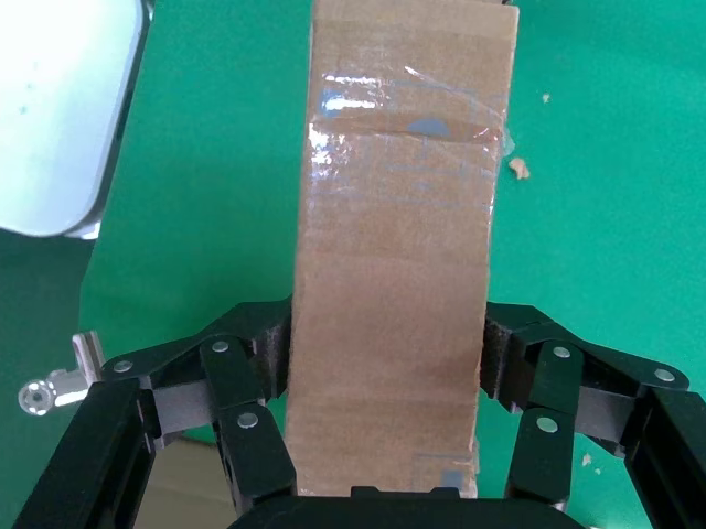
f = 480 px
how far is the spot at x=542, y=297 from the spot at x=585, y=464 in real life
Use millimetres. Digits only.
141
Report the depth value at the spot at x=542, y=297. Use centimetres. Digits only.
39.0
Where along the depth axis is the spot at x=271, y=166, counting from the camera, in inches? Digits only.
15.7
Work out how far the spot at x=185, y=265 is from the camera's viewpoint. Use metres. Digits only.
0.403
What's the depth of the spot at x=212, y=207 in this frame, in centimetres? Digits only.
40.2
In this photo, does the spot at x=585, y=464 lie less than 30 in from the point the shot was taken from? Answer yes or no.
Yes.
